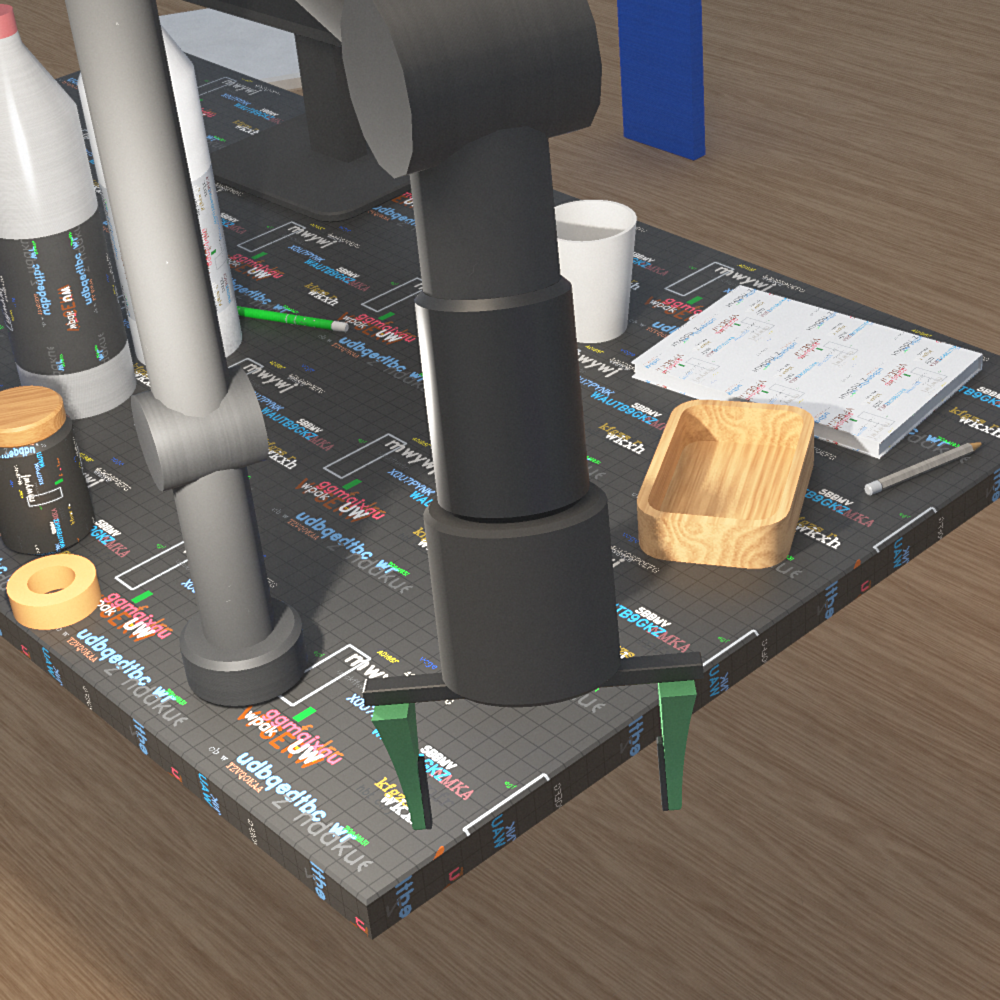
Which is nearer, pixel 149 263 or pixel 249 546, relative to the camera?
pixel 149 263

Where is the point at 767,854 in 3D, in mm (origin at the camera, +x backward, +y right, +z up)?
(-2215, 313, -415)

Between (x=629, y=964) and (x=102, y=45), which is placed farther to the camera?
(x=629, y=964)

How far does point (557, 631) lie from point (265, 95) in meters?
1.499

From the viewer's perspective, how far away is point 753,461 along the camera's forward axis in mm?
1335

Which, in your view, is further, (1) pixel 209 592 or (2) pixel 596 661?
(1) pixel 209 592

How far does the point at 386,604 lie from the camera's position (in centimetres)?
123.5

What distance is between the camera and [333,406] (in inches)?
57.26

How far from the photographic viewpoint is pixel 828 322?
1472mm

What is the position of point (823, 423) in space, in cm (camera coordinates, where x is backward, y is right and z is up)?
(-135.0, 23.1, 5.5)

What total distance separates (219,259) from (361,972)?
0.949m

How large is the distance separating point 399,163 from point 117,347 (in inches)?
36.53

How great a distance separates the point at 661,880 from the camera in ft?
7.198

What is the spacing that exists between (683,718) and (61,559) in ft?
2.384

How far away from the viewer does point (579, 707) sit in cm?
113.2

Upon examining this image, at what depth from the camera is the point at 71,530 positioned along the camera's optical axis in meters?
1.309

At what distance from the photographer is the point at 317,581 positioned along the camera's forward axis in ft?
4.144

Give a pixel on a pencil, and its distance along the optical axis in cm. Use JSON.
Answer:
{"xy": [921, 468], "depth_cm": 130.5}
